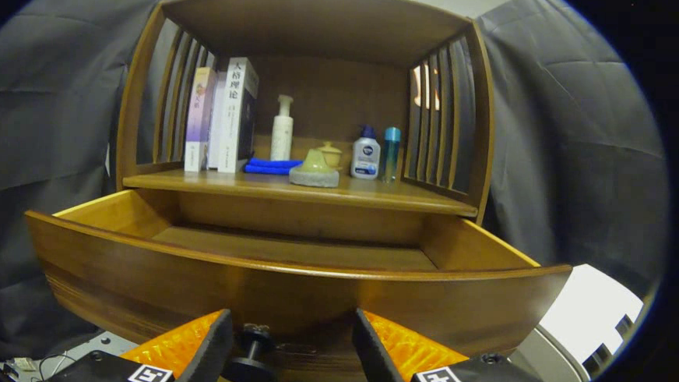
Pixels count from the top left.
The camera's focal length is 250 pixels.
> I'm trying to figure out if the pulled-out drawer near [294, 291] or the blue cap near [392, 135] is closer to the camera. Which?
The pulled-out drawer is closer to the camera.
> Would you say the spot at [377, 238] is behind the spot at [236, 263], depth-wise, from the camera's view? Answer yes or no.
yes
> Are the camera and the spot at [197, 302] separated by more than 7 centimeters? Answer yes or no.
yes
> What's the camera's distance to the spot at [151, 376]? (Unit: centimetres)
About 4.4 centimeters from the camera.
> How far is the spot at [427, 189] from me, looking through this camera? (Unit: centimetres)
50.2 centimeters from the camera.
